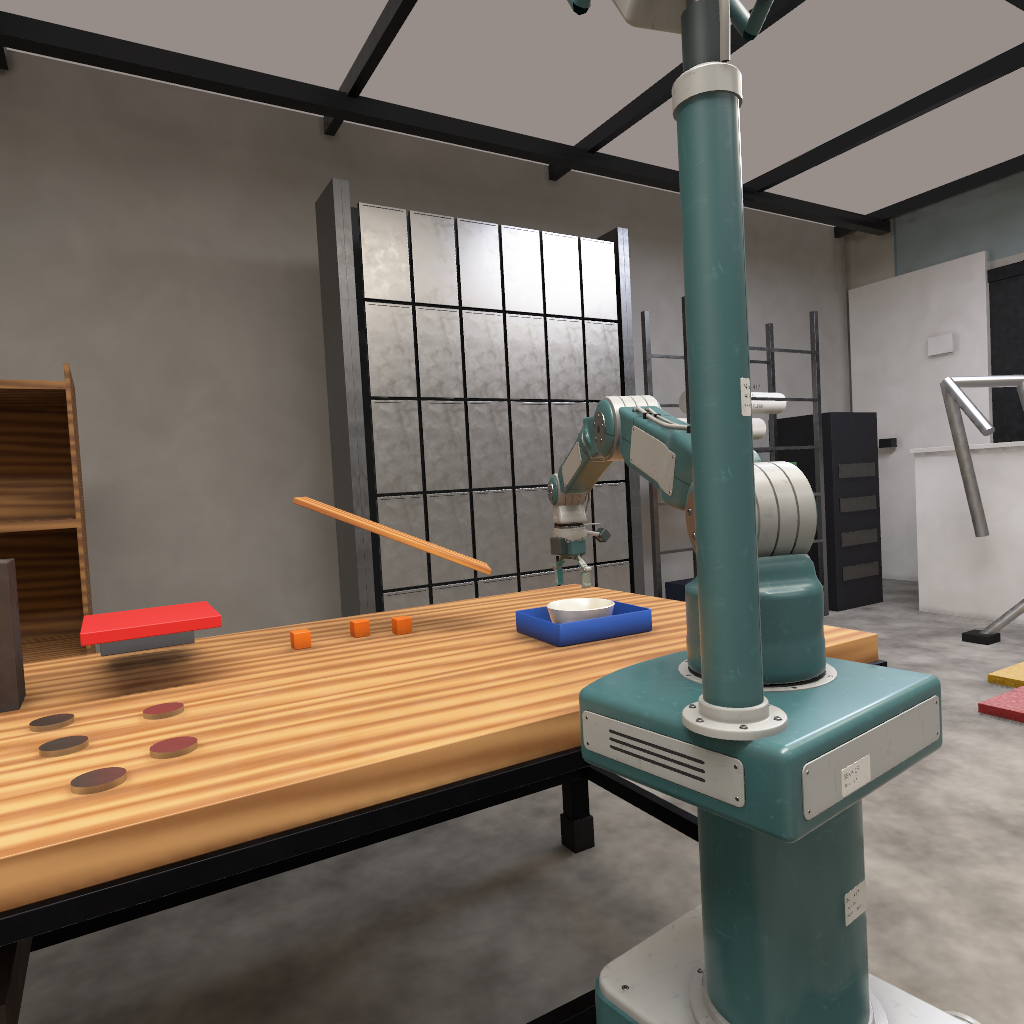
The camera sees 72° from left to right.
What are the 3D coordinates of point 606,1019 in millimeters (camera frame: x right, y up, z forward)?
(111, -596, 822)

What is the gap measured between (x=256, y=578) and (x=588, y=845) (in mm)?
2669

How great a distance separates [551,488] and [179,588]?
10.073 ft

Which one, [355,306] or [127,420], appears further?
[127,420]

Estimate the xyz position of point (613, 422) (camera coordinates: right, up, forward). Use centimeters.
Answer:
(15.2, 13.4, 105.1)

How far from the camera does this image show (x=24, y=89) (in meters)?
3.441

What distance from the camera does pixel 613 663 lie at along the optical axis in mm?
1169

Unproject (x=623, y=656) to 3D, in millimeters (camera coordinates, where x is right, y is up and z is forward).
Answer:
(193, -250, 1211)

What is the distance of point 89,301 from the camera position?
11.760ft

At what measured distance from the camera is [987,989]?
139.8 cm

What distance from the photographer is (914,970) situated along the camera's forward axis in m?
1.461

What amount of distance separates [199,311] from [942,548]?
16.220ft

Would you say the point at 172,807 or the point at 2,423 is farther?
the point at 2,423

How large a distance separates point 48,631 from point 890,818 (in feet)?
10.170

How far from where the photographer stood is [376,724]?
0.928 meters

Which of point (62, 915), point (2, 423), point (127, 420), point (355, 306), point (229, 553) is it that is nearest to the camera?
point (62, 915)

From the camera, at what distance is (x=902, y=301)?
614.5 centimetres

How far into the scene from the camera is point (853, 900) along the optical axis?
703 mm

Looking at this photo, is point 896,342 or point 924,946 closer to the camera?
point 924,946

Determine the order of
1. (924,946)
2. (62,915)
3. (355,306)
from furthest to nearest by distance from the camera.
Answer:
(355,306)
(924,946)
(62,915)

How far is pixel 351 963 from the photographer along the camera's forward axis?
1578mm

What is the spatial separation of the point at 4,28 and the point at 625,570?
3.955m

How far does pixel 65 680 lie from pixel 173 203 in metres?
3.354
